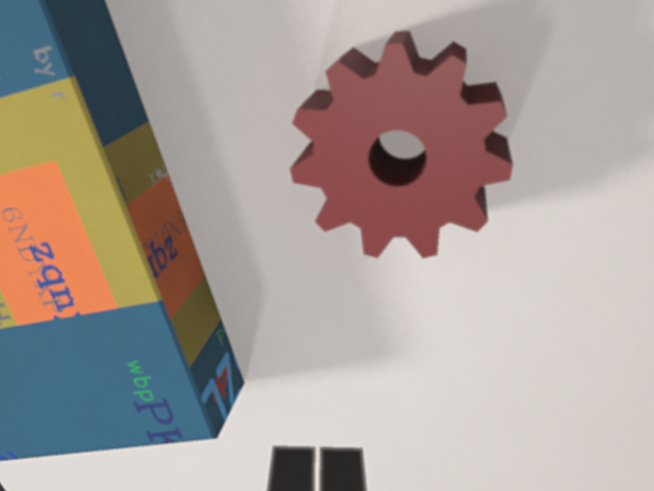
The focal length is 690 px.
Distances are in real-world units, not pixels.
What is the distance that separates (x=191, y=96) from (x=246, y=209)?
0.031 meters

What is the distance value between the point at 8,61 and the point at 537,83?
4.40 inches

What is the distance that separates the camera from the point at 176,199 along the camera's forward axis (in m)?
0.174

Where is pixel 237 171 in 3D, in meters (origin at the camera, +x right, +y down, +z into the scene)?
(-0.022, -0.018, 0.170)

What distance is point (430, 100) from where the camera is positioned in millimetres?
134

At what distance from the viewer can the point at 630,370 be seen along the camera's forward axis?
17.3cm

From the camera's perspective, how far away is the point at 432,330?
178 millimetres

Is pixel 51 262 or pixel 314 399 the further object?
pixel 314 399

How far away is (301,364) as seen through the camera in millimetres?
190

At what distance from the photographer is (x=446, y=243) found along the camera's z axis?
16.8 cm

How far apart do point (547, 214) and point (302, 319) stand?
2.67 inches

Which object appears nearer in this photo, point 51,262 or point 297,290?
point 51,262

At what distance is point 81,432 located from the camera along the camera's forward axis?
0.179 meters

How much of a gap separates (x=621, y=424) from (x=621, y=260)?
0.153 feet

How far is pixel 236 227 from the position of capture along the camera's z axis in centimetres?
17.6

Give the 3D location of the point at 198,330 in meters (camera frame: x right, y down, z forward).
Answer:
(-0.033, 0.021, 0.173)
